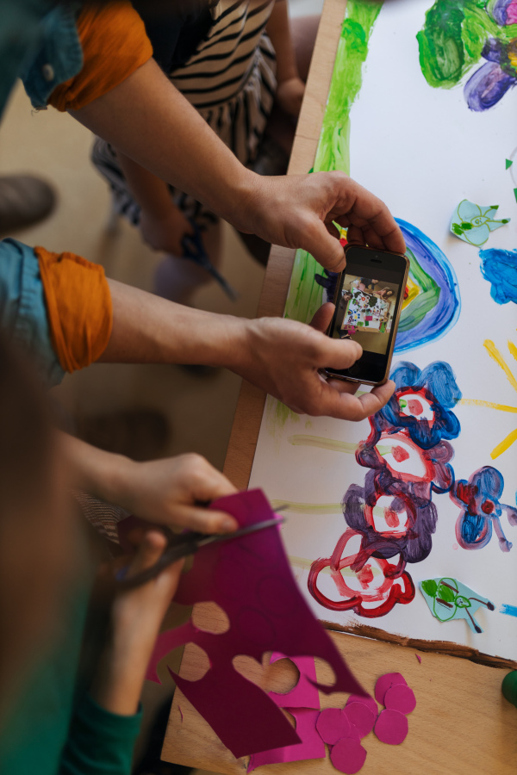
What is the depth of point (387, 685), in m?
0.536
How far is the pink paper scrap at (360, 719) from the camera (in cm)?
52.1
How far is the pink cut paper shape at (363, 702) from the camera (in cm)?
52.5
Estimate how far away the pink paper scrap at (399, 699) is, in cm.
53.3
